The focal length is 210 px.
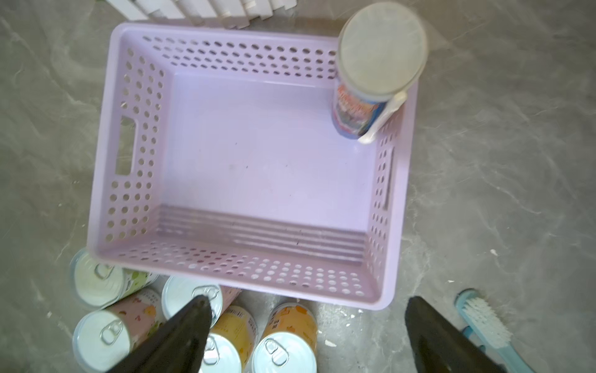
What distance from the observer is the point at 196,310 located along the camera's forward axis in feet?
0.289

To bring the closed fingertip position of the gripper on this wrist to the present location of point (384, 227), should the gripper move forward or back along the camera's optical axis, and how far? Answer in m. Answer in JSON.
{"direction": "forward", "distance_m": 0.135}

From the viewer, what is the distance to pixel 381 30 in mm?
154

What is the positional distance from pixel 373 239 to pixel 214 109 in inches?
11.15

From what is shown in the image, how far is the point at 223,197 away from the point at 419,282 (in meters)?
0.301

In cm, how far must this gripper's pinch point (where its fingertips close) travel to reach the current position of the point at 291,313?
21.1

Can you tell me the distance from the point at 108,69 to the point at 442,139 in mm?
422

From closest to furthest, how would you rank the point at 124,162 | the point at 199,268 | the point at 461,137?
1. the point at 199,268
2. the point at 461,137
3. the point at 124,162

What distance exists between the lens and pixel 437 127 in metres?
0.291

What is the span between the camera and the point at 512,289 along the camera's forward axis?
283 mm

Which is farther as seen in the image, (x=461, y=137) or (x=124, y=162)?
(x=124, y=162)

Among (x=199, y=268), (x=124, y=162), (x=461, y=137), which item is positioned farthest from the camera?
(x=124, y=162)

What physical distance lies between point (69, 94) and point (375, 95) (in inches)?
18.29

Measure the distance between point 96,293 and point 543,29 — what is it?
66.8 cm

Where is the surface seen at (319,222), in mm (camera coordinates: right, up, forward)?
(22, -47, 300)

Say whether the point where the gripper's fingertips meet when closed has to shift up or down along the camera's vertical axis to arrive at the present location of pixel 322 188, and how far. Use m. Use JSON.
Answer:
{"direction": "up", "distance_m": 0.049}

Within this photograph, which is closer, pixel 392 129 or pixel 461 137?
pixel 392 129

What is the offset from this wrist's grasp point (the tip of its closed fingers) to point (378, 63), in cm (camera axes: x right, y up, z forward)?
(5.4, 13.5, 5.9)

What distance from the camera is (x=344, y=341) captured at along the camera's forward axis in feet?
0.979

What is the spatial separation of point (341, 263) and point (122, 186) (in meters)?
0.303

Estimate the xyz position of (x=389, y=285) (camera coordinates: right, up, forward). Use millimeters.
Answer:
(86, -93, 213)

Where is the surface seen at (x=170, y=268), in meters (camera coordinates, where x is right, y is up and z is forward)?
(-0.149, -0.084, 0.233)

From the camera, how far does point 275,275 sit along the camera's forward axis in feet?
0.804

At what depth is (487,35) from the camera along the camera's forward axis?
28.7 centimetres

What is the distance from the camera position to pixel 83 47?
12.97 inches

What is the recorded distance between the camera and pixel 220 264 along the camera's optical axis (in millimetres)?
257
